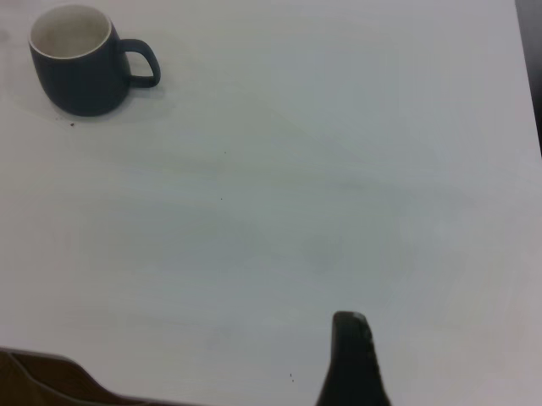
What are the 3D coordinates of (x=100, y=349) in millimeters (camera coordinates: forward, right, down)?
(459, -147, 126)

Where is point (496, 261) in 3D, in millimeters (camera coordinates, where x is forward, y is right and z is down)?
(508, 225, 53)

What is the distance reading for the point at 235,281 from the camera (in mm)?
492

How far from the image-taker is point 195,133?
1.873ft

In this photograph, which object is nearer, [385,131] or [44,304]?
[44,304]

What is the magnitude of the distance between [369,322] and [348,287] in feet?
0.124

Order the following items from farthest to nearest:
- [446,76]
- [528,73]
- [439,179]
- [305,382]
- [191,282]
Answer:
[528,73], [446,76], [439,179], [191,282], [305,382]

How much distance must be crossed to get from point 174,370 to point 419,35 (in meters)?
0.490

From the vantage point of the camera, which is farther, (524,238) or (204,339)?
(524,238)

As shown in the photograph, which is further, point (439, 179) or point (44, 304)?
point (439, 179)

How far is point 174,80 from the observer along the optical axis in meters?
0.605

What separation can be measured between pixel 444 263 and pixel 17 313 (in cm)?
40.3

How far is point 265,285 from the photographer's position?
49.1 centimetres

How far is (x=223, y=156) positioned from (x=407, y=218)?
0.669 ft

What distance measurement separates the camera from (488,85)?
614 mm

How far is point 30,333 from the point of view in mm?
464

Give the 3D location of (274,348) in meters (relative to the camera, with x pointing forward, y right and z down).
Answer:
(0.463, 0.008, 0.127)

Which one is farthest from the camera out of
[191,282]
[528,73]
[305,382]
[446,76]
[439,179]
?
[528,73]

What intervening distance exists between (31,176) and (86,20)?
16.9 centimetres

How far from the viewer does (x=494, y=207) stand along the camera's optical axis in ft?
1.761

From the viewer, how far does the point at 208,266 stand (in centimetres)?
49.8

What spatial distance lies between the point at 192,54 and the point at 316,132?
0.183m

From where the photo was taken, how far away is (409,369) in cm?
45.8
